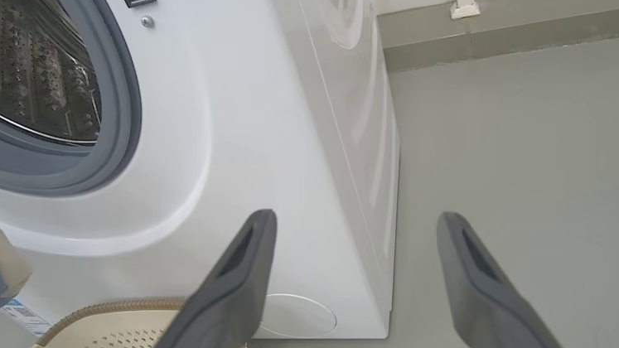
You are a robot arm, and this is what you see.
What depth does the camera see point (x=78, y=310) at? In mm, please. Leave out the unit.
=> 587
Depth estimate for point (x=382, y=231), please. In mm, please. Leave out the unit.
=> 521
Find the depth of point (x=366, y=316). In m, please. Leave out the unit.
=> 0.465
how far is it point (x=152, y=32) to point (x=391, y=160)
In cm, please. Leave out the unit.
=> 43.7
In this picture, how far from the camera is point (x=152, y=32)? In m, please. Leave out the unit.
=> 0.294
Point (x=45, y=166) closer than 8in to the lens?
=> No.
